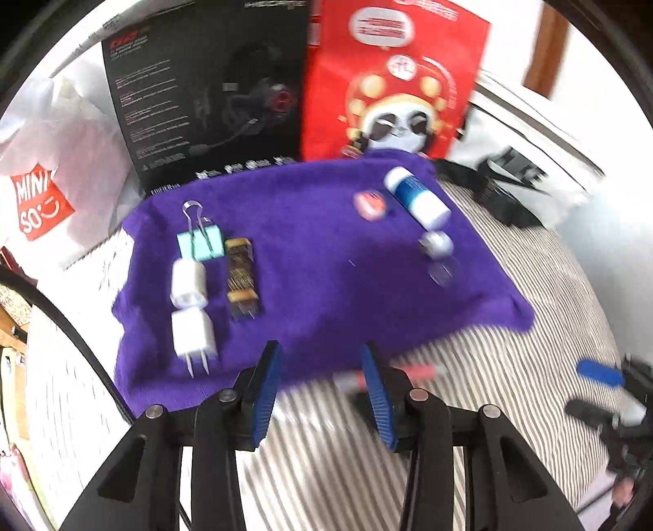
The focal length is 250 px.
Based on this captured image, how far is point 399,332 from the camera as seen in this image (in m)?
0.19

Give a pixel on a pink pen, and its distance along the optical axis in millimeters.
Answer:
[416,372], 170 millimeters

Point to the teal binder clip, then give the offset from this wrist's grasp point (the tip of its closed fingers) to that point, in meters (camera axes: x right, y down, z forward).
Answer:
(201, 243), offset (-0.111, -0.071, 0.078)

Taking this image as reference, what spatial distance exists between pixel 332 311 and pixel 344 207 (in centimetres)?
12.2

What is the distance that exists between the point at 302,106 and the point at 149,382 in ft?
0.97

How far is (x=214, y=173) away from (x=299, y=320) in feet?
0.69

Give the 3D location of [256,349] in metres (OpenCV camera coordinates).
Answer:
(-0.049, 0.049, 0.178)

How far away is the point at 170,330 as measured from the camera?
0.18 metres

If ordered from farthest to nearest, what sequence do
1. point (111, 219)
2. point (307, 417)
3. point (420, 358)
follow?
1. point (111, 219)
2. point (420, 358)
3. point (307, 417)

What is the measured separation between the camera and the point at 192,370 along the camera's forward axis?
0.15 meters

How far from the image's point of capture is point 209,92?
0.18 meters

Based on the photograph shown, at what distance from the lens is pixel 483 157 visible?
0.959ft

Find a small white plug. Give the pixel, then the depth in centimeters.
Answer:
(193, 332), 15.4 centimeters

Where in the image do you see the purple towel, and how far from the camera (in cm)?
[327,262], 22.4 cm

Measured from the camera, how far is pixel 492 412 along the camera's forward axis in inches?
2.40

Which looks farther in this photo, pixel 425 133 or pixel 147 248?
pixel 425 133

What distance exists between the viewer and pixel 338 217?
253 mm

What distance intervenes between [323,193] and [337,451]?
0.25 metres

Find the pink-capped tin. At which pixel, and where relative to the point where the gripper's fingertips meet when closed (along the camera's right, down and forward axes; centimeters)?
(369, 204), offset (4.9, -11.5, 11.3)

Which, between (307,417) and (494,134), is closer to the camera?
(307,417)

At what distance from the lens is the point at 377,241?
0.24 m

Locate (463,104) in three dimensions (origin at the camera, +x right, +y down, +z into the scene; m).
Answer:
(0.197, -0.250, 0.242)
